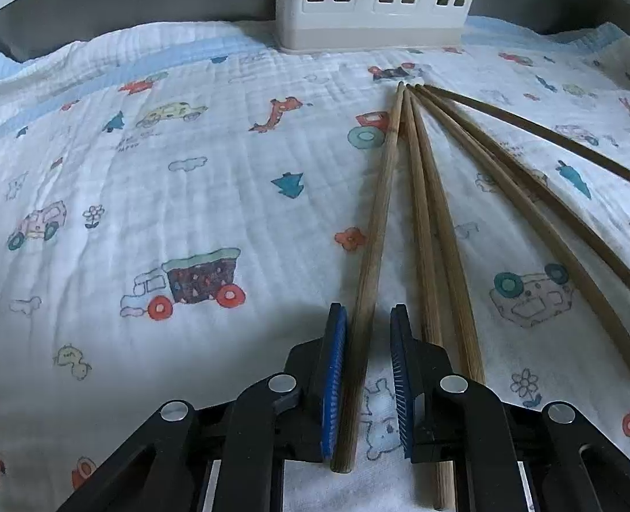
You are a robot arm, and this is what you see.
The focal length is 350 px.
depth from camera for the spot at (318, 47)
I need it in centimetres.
26.7 centimetres
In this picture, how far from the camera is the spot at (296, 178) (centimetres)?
17.4 centimetres
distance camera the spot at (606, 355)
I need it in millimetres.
111 millimetres
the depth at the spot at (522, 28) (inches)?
14.4 inches
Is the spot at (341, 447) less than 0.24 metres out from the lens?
Yep
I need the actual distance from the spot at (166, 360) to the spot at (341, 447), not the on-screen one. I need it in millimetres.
69 millimetres
